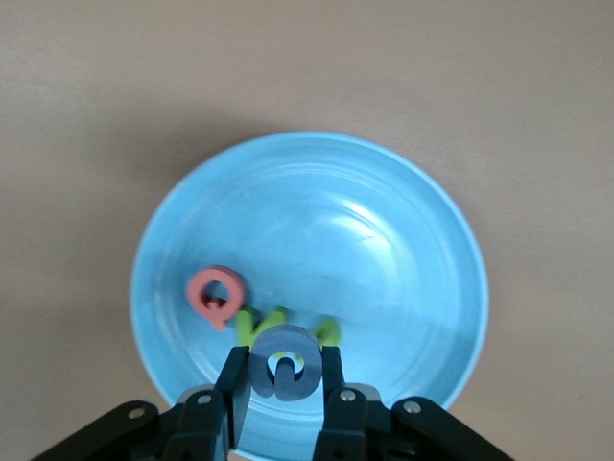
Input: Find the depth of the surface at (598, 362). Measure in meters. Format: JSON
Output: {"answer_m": 0.235}
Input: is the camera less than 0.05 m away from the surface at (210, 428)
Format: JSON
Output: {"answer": false}
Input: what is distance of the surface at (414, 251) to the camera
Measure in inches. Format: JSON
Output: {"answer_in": 8.3}
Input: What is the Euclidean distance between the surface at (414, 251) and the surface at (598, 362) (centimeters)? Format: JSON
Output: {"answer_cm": 14.6}
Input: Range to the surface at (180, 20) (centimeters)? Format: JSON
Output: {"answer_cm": 20.2}
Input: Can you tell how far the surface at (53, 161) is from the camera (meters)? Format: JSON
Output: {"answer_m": 0.217}
